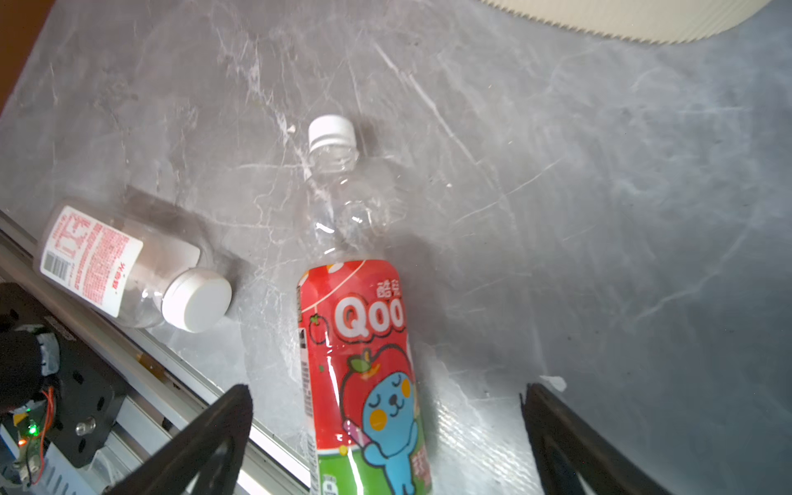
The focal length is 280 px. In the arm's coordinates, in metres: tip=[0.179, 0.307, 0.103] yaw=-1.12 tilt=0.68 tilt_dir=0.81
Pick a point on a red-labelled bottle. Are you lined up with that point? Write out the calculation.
Red-labelled bottle: at (360, 342)
Spot straight below the gripper: (410, 362)
Offset right in the image ≈ -0.020 m
Offset up in the image ≈ 0.011 m
Image right, in the arm's axes = (cos(yaw), sin(yaw)) = (cos(-1.12), sin(-1.12)) = (0.436, -0.900)
Image up, in the arm's axes = (-sin(yaw), cos(yaw)) = (0.900, 0.436)
Move = offset right · image right + offset up · image up = -0.020 · (0.436, -0.900) + 0.011 · (0.900, 0.436) = (0.001, 0.023) m
Target = tip + move = (0.179, 0.307) + (0.001, 0.023) = (0.180, 0.330) m
Length of the move = √(0.001² + 0.023²) = 0.023 m
Lined up (within 0.02 m)? 0.023 ≥ 0.02, so no
